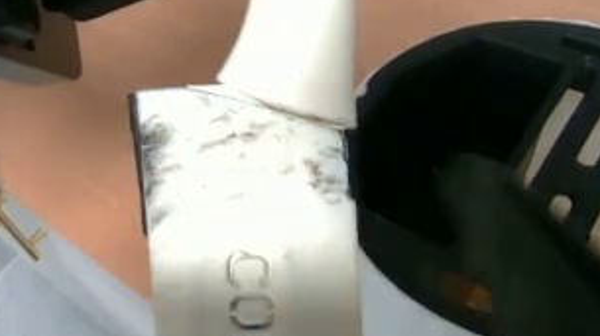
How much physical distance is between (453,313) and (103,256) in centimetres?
32.4

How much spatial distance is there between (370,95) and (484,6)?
1.243 feet

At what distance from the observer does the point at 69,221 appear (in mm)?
503

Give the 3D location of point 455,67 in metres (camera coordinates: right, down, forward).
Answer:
(0.064, -0.043, 0.294)

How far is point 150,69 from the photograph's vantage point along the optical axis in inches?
23.83

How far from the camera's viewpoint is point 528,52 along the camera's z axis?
28.6 centimetres

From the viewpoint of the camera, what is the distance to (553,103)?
27.5cm

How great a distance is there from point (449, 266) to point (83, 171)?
1.257ft

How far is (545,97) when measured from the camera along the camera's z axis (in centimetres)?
28.7

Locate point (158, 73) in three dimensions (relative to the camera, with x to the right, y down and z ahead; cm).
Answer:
(-13.5, -8.9, 59.8)

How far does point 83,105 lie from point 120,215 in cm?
14.3

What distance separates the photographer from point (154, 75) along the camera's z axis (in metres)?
0.60

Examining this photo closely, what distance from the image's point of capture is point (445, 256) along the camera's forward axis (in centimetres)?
23.6

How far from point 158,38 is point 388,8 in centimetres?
22.0

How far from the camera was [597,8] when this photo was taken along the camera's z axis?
1.948 feet

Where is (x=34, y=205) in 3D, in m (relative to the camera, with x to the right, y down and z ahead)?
(-0.224, 0.032, 0.514)

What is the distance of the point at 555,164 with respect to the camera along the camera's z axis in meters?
0.26

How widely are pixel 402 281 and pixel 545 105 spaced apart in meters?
0.10
